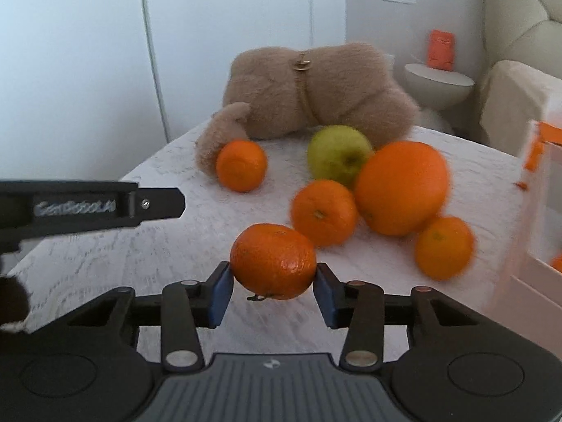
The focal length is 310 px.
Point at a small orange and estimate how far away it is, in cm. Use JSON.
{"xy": [242, 162], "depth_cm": 25.4}
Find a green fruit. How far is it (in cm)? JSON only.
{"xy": [337, 153], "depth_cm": 23.5}
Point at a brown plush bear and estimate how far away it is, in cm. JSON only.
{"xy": [280, 92], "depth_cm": 29.1}
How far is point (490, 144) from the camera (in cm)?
92.2
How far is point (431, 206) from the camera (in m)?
0.185
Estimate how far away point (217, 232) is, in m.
0.232
